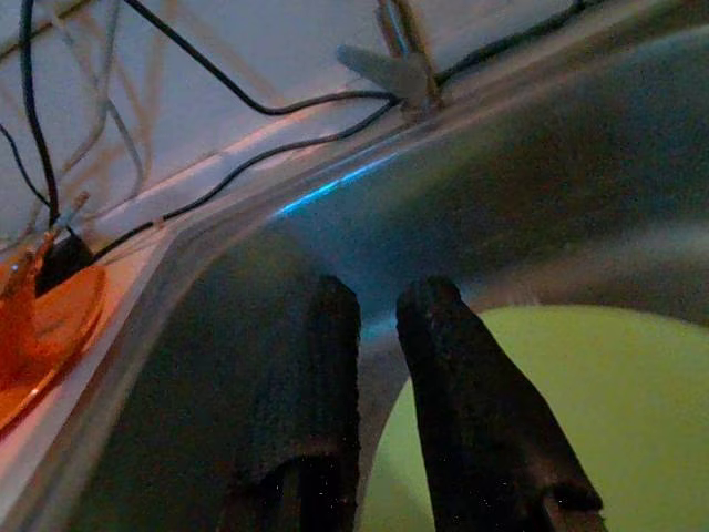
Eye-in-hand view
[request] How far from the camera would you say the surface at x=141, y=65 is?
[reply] 410 millimetres
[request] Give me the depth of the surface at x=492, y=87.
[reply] 369 millimetres
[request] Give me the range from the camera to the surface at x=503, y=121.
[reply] 350 millimetres
